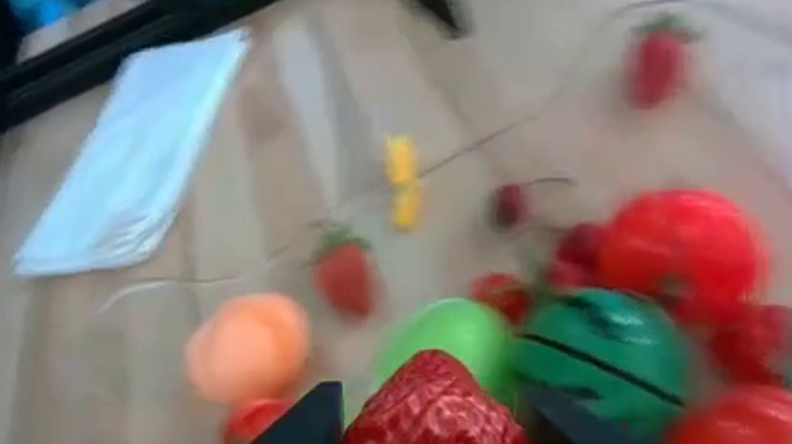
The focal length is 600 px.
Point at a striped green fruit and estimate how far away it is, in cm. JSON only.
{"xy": [607, 354], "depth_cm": 19.1}
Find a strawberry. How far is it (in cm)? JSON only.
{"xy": [437, 430], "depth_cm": 8.6}
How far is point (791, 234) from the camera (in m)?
0.261
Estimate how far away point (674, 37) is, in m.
0.310
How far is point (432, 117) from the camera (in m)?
0.378
